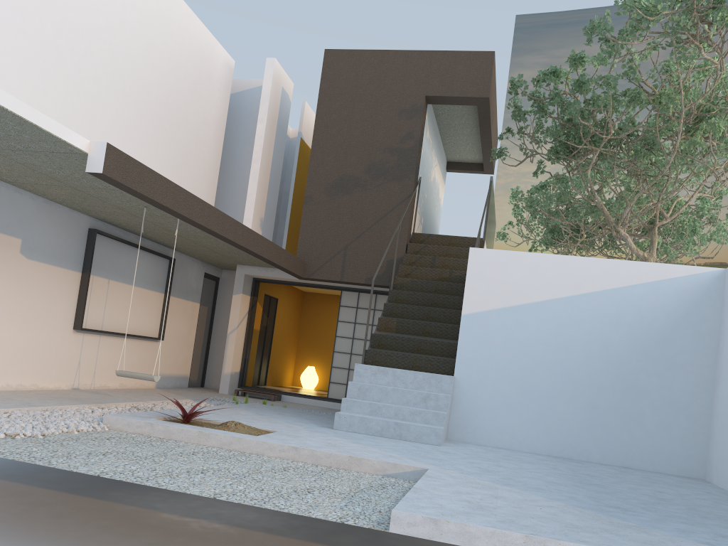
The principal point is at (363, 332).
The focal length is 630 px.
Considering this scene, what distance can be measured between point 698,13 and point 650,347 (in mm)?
3765

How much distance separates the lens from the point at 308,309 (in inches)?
535

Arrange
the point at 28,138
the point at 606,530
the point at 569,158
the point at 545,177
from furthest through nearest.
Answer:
1. the point at 545,177
2. the point at 569,158
3. the point at 28,138
4. the point at 606,530

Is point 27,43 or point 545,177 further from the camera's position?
point 545,177

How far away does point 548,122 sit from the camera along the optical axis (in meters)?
21.3

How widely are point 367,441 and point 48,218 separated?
449cm

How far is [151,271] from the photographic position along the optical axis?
928 cm

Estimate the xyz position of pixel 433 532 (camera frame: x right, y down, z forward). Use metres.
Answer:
(0.35, 1.03, 3.21)

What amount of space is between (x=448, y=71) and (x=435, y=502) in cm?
800

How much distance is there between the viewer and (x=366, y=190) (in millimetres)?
9885

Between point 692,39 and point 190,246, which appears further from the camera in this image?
point 190,246

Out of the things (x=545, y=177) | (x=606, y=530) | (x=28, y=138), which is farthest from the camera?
(x=545, y=177)

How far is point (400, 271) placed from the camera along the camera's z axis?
918 cm

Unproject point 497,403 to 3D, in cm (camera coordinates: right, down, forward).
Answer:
(151, 81, 711)

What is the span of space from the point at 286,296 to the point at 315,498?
9.05 metres

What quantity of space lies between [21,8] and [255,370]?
21.8 ft

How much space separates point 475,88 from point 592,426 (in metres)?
5.57

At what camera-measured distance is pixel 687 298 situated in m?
6.75

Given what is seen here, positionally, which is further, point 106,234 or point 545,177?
point 545,177

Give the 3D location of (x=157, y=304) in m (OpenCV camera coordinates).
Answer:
(-3.14, -0.42, 9.55)

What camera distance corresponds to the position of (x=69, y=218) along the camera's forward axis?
296 inches

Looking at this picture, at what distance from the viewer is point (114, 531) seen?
4.72 meters

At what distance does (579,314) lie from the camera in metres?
6.99
